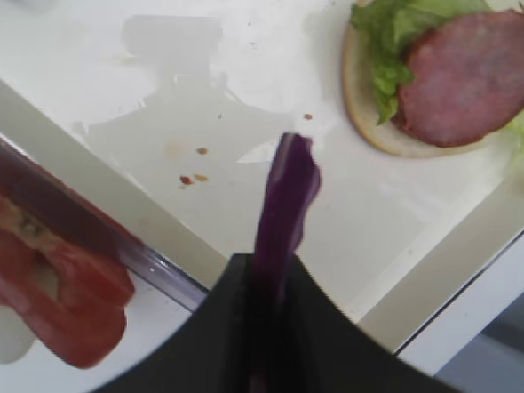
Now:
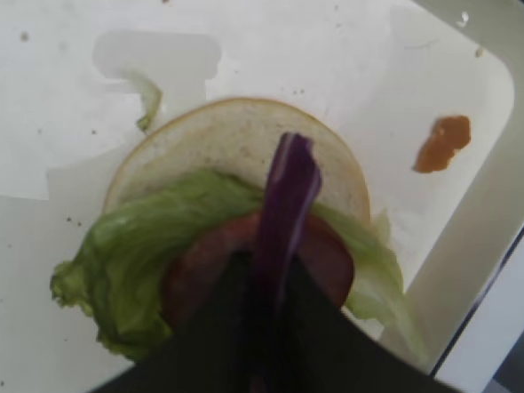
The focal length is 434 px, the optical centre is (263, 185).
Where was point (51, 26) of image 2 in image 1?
out of view
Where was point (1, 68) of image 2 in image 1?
out of view
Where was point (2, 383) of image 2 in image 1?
[219, 115]
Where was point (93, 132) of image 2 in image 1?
out of view
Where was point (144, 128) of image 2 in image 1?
out of view
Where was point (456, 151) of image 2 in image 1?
out of view
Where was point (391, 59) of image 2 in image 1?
out of view
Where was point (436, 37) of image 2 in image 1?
out of view
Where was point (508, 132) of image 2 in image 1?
out of view
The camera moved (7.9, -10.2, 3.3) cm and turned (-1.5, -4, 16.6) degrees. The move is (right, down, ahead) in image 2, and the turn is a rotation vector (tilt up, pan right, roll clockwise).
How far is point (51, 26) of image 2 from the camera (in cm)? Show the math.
Same point in image 1: out of view, so can't triangulate
Depth ≈ 12.9 cm
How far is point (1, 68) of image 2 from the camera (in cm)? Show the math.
Same point in image 1: out of view, so can't triangulate
Depth ≈ 13.0 cm
